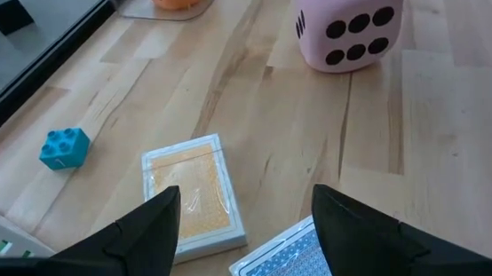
### Is pulling the blue card at pixel (290, 268) to the left in the photo a way to move it away from the peach card at pixel (194, 197)?
no

### In pixel coordinates, is x of the blue card at pixel (290, 268) minus x of the peach card at pixel (194, 197) positive or negative?
positive

